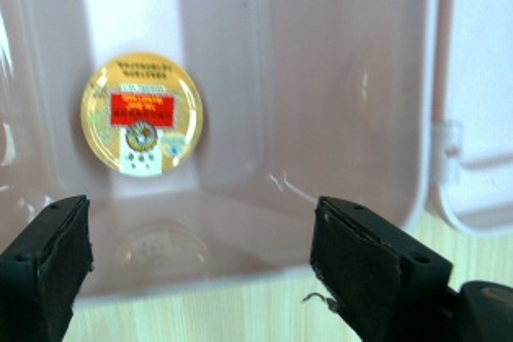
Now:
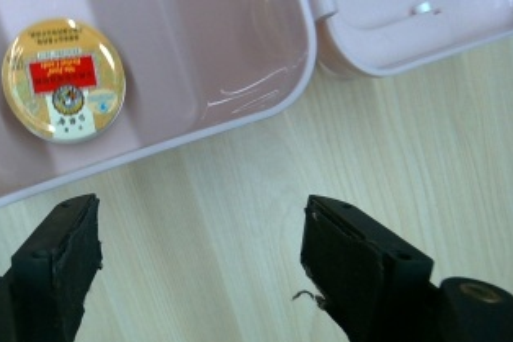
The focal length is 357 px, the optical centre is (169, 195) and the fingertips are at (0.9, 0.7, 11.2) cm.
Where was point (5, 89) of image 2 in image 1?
[83, 114]
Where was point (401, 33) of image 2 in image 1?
[507, 179]
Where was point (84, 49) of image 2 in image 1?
[168, 89]
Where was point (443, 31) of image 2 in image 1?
out of view
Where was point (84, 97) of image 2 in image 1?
[157, 137]
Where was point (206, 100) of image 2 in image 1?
[270, 171]
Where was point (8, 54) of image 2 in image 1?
[92, 80]
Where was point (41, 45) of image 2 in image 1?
[127, 77]
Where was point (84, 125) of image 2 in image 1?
[151, 164]
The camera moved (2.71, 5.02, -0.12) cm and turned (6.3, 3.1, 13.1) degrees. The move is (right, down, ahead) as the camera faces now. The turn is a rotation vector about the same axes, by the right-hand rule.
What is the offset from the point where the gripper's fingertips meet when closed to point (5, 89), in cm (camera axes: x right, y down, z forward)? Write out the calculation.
Same point in image 1: (83, 114)
Lens distortion: small
With the camera's turn undone = (83, 114) rotated by (-6.3, -3.1, -13.1) degrees = (52, 177)
Disparity in y = 177 − 89 = 88 px
Pixels from centre = 177 − 195 = -18 px
Depth = (focal length × move down − pixels from centre × move ahead) / disparity = (357 × 5.02 − (-18) × (-0.12)) / 88 = (1792.14 − 2.16) / 88 = 1789.98 / 88 = 20.3 cm
Right of the camera = (x − centre x) × depth / focal length = (5 − 169) × 20.3 / 357 = -9.3 cm
Down from the camera = (y − centre y) × depth / focal length = (89 − 195) × 20.3 / 357 = -6.0 cm
From the fingertips = (right, down, depth) − fingertips = (-9.3, -6.0, 20.3) − (0.9, 0.7, 11.2) = (-10.2, -6.7, 9.1) cm
Is that point where the fingertips would close? no
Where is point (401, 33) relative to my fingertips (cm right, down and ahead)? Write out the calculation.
Same point in image 1: (507, 179)
Lens distortion: small
With the camera's turn undone = (507, 179) rotated by (-6.3, -3.1, -13.1) degrees = (462, 148)
Disparity in y = 148 − 33 = 115 px
Pixels from centre = 148 − 195 = -47 px
Depth = (focal length × move down − pixels from centre × move ahead) / disparity = (357 × 5.02 − (-47) × (-0.12)) / 115 = (1792.14 − 5.64) / 115 = 1786.5 / 115 = 15.5 cm
Right of the camera = (x − centre x) × depth / focal length = (401 − 169) × 15.5 / 357 = 10.1 cm
Down from the camera = (y − centre y) × depth / focal length = (33 − 195) × 15.5 / 357 = -7.0 cm
From the fingertips = (right, down, depth) − fingertips = (10.1, -7.0, 15.5) − (0.9, 0.7, 11.2) = (9.2, -7.7, 4.3) cm
Is that point where the fingertips would close? no
